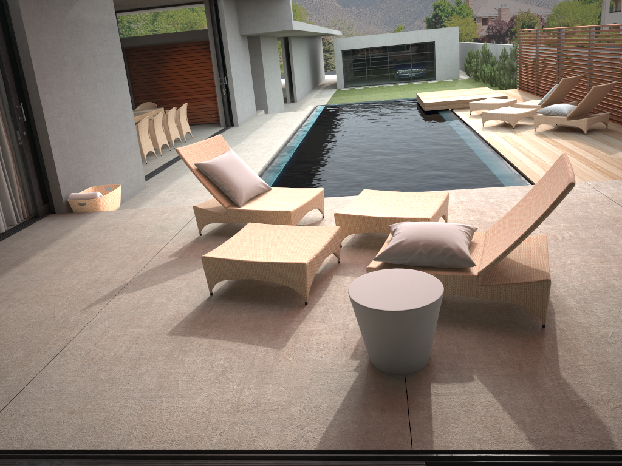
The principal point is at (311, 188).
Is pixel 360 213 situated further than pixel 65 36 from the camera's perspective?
No

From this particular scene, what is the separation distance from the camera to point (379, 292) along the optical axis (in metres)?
2.66

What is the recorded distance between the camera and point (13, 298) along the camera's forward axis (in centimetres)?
399

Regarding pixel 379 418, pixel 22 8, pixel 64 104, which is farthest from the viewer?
pixel 64 104

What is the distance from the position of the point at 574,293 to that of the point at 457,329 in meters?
0.84

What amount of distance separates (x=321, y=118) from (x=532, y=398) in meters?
12.1

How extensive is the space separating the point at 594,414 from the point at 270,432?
138cm

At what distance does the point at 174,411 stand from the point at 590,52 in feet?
36.2

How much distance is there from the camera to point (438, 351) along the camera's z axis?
2.82m

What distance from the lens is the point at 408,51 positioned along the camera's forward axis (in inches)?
1172

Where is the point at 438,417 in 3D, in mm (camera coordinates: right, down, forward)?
(555, 997, 2332)

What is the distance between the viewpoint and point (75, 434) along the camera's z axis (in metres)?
2.45

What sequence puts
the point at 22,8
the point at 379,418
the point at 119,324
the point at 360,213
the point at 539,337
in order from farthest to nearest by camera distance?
the point at 22,8 > the point at 360,213 > the point at 119,324 > the point at 539,337 > the point at 379,418

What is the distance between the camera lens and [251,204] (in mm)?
4851

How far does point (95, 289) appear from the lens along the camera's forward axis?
4.02 m

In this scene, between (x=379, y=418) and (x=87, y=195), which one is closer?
(x=379, y=418)

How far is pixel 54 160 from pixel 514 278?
5113 millimetres

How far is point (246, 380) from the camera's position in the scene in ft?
8.93

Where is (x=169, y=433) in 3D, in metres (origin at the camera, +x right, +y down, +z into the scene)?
(-0.63, 1.10, 2.39)

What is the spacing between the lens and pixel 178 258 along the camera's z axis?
4.47 metres

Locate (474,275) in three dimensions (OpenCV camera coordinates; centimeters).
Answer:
(91, 49, 299)

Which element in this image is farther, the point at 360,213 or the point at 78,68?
the point at 78,68

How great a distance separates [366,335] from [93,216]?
14.1 feet
